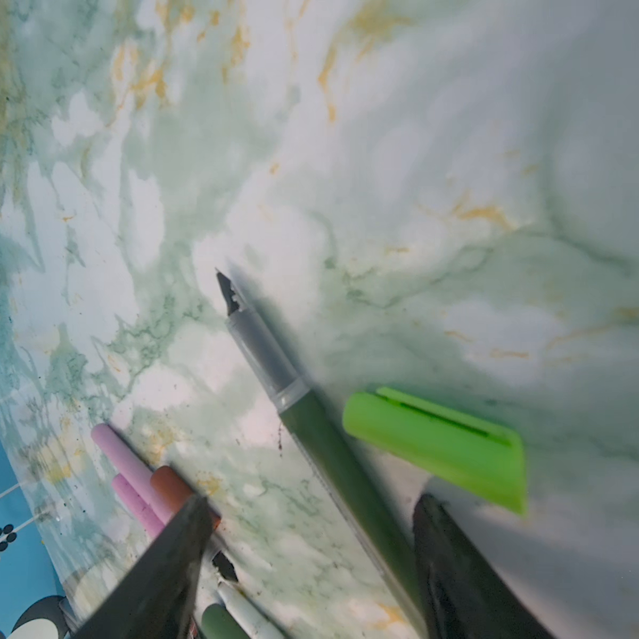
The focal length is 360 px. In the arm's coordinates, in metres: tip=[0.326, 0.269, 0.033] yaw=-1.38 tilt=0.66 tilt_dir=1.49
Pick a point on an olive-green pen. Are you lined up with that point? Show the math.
Olive-green pen: pixel (322, 442)
Spot straight below the gripper: (324, 493)
Error right in the image ≈ -0.001 m
Error up in the image ≈ 0.015 m
Image right, in the arm's axes = (cos(yaw), sin(yaw)) = (cos(-1.38), sin(-1.38)) = (0.190, -0.982)
Image up, in the arm's axes = (-sin(yaw), cos(yaw)) = (0.982, 0.190)
Move = error right · image right + error up · image up = -0.001 · (0.190, -0.982) + 0.015 · (0.982, 0.190) = (0.015, 0.004) m
Target = tip + move = (0.326, 0.269) + (0.015, 0.004) = (0.341, 0.273) m
Length of the move = √(0.015² + 0.004²) = 0.016 m
Lined up (within 0.02 m)? 0.016 < 0.02, so yes
